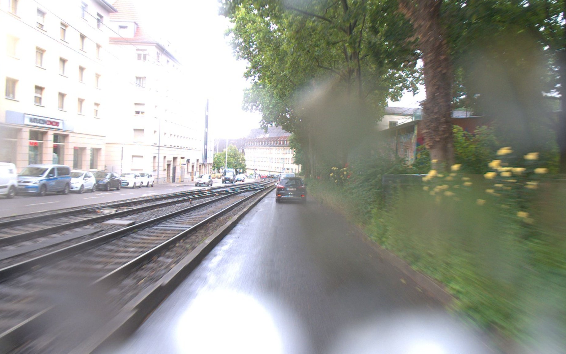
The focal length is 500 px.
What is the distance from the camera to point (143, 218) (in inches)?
702

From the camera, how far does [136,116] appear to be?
58.3 metres

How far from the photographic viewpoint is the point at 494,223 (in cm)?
741

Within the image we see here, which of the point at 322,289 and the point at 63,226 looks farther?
the point at 63,226

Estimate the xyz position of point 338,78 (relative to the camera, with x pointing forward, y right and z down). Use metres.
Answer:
(35.26, 3.96, -6.69)

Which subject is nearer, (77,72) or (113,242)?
(113,242)

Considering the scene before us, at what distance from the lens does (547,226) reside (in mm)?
6509

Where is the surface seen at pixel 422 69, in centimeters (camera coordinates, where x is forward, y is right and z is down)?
(1066, 302, -222)

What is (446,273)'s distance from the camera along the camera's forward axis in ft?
22.2

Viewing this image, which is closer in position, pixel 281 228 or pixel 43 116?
pixel 281 228

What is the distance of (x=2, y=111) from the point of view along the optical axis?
33311 mm

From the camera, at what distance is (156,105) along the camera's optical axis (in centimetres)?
6055

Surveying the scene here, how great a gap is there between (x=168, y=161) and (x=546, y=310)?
2561 inches

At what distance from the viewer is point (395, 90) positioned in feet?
103

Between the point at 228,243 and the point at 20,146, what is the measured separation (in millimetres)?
29737

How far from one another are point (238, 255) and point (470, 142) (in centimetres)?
1442

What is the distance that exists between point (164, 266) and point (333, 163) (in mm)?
22861

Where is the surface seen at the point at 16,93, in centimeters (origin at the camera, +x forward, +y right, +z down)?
(3531, -1879, -559)

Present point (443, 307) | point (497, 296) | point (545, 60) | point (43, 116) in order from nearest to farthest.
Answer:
point (497, 296) < point (443, 307) < point (545, 60) < point (43, 116)

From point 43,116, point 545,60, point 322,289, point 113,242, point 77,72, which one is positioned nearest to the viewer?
point 322,289

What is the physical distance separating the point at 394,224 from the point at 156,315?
19.2 ft

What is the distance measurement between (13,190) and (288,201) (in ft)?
48.8

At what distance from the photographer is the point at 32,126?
37101 millimetres
